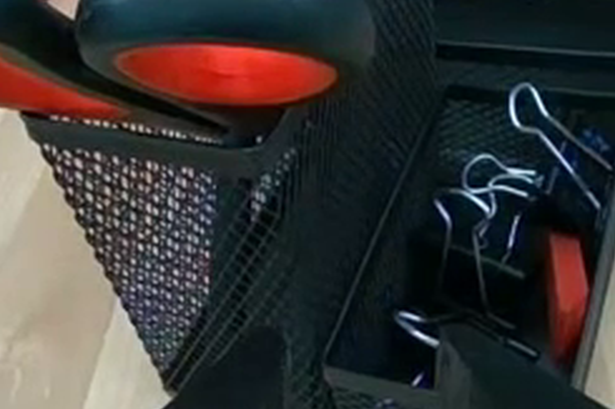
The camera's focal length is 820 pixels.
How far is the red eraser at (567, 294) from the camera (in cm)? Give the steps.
Real span ≈ 3.3 cm
Edge pixels: (567, 234), (567, 360)
Span in the image = 360 - 234 = 126 px
Distance = focal length × real span / span in the image = 820 × 3.3 / 126 = 21.5 cm
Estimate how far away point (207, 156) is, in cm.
13.9
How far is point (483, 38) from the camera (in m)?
0.303
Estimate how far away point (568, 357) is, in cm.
19.2
